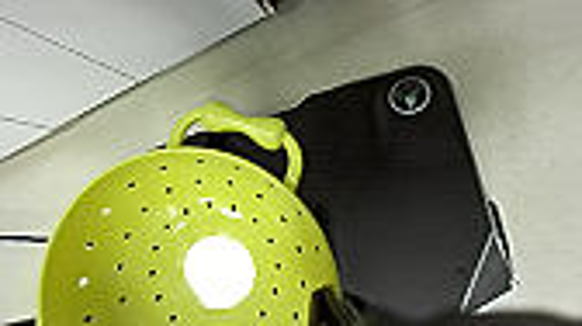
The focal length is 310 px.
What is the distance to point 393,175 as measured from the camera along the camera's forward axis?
42.0 centimetres

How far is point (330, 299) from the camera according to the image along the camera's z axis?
12.2 cm

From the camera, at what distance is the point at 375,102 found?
45.7 centimetres

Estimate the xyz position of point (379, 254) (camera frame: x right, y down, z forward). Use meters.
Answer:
(0.114, 0.118, 0.400)

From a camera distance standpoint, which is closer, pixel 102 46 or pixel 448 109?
pixel 448 109

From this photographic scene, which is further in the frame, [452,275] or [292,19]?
[292,19]

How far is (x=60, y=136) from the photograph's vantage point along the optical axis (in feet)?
3.25

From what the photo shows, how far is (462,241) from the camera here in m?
0.37

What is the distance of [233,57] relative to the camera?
2.839 ft

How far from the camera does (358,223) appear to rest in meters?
0.42

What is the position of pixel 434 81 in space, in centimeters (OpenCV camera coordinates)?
(19.8, -11.2, 43.0)

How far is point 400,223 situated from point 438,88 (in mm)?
191

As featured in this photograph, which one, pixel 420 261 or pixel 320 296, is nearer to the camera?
pixel 320 296

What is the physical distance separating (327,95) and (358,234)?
22.2cm

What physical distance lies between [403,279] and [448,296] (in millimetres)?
50

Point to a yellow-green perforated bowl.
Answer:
(181, 254)

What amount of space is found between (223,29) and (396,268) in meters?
0.72

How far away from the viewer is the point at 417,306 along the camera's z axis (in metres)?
0.37
